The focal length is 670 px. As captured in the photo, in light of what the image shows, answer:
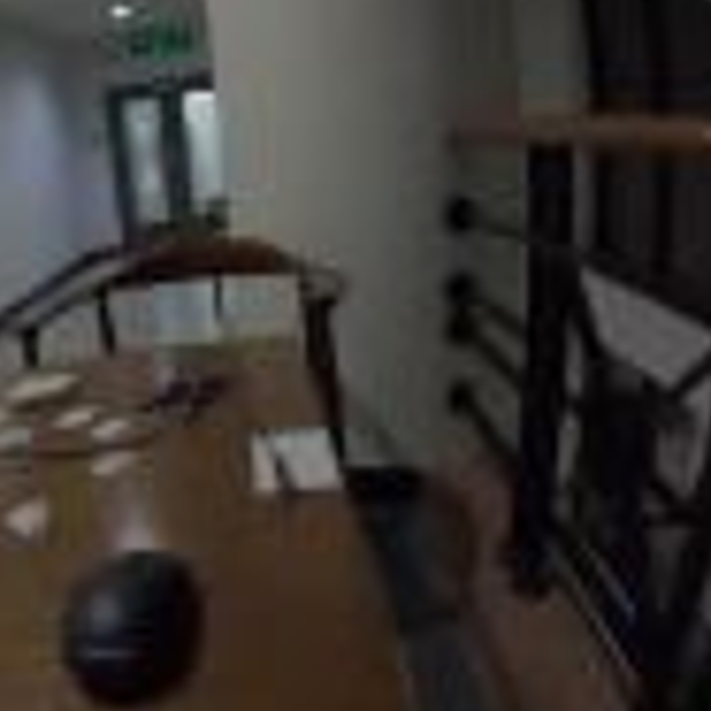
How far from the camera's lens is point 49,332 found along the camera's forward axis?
4.308 m

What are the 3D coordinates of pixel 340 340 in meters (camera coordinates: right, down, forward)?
(-0.037, -0.042, 1.719)

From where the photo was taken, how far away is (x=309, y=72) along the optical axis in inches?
61.05

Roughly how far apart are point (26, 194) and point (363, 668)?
5826 millimetres

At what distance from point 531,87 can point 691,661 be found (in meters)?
5.684

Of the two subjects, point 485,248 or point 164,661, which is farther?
point 485,248

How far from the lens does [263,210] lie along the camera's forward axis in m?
1.750

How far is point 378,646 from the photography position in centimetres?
30.8

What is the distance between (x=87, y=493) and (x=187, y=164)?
696.1 centimetres

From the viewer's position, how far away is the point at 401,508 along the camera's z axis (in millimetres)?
1820

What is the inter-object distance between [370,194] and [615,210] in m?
4.563

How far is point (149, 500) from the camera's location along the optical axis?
45.5 centimetres

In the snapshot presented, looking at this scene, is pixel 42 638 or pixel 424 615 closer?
pixel 42 638

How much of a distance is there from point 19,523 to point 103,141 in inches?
281.05

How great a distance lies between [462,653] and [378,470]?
0.641m

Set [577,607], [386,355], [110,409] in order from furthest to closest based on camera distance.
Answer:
[386,355]
[577,607]
[110,409]

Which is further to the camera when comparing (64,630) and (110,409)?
(110,409)

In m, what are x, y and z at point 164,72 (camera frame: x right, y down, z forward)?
(-1.886, -3.193, 6.582)

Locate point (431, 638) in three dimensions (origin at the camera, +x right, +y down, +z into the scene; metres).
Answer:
(0.171, 0.580, 1.309)

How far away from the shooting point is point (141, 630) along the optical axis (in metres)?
0.280

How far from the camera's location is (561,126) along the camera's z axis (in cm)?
93.9

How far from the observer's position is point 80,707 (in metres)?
0.263

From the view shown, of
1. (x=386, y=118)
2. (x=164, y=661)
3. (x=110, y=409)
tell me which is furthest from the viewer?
(x=386, y=118)
